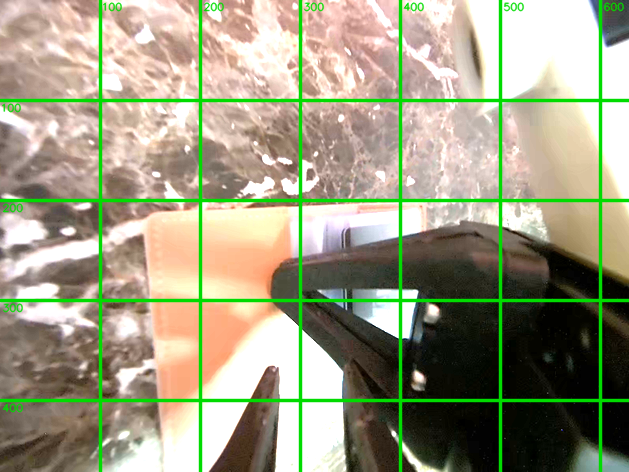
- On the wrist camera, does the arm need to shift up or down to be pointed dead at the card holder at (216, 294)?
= up
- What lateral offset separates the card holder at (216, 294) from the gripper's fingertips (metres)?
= left by 0.039
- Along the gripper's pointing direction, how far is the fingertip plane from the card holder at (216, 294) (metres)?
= 0.025
